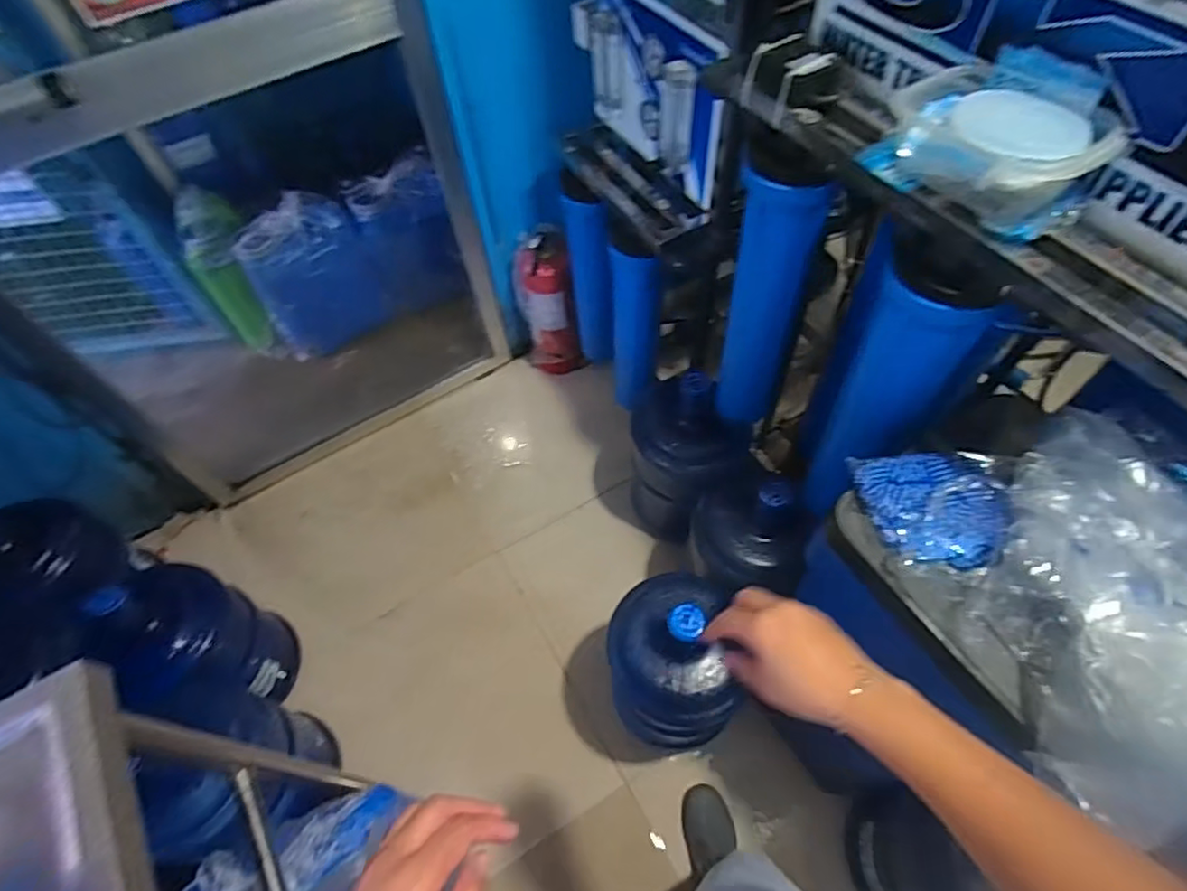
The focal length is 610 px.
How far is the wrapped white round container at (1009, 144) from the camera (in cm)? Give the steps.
Edge pixels: (888, 102), (1086, 196)
True size ≈ 19.8 cm
Size in the image = √((1086 − 888)² + (196 − 102)²) = 219 px
Distance from the camera = focal length × true size ÷ size in the image = 610 × 19.8 ÷ 219 = 55.2 cm
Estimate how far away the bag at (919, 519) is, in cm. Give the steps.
Edge pixels: (857, 501), (1008, 501)
True size ≈ 15.7 cm
Size in the image = 1008 − 857 = 151 px
Distance from the camera = focal length × true size ÷ size in the image = 610 × 15.7 ÷ 151 = 63.4 cm
